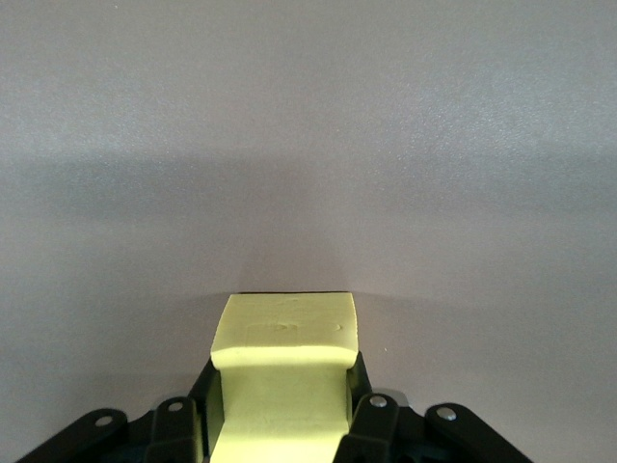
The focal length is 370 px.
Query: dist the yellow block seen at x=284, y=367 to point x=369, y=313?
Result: 0.076 metres
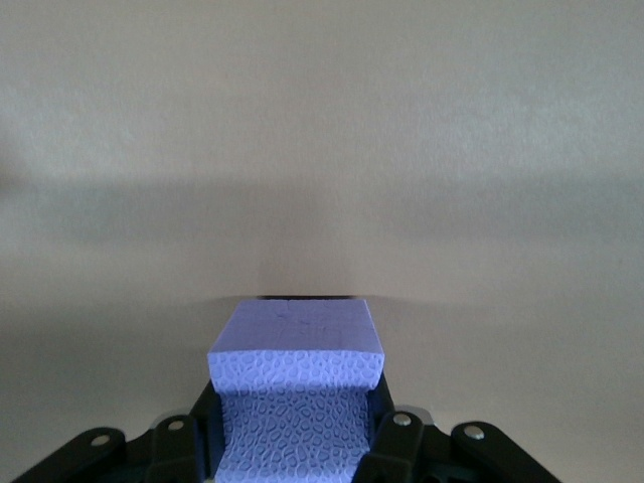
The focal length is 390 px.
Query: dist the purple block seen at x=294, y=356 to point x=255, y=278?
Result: 0.076 metres
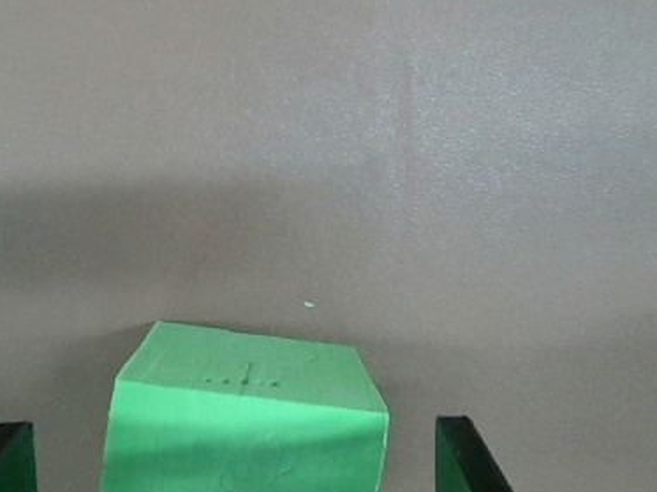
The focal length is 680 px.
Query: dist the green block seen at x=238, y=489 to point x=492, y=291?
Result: 0.102 metres
